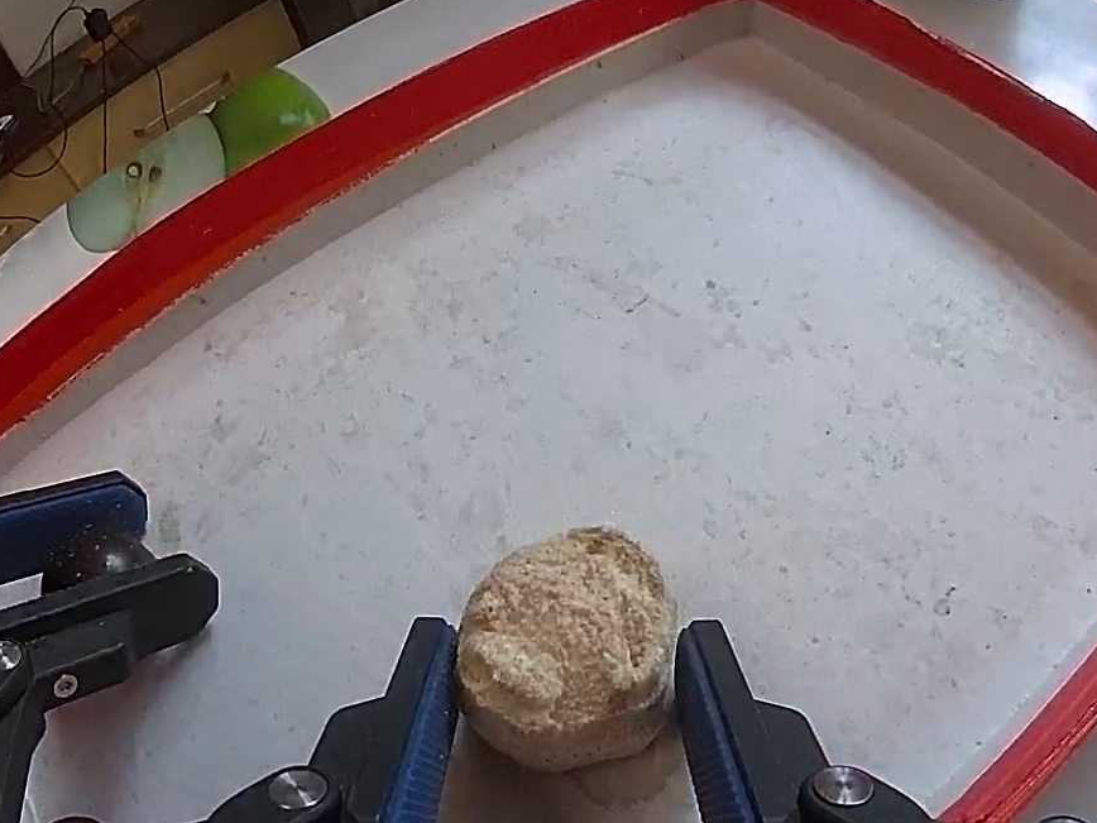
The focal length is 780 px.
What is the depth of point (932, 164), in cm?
18.6
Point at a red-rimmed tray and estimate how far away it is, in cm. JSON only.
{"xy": [579, 80], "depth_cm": 21.6}
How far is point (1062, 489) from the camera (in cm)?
13.3
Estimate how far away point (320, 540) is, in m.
0.155
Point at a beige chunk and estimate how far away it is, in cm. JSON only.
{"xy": [565, 640], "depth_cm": 10.9}
